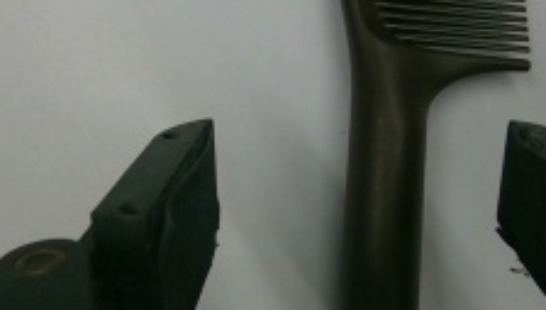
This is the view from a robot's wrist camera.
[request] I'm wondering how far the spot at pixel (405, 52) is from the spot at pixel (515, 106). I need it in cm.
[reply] 3.5
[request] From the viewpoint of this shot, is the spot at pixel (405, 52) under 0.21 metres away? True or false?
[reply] True
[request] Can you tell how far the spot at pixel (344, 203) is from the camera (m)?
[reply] 0.130
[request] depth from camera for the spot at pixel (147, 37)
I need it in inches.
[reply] 5.5
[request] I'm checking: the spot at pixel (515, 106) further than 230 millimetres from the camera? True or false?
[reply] False
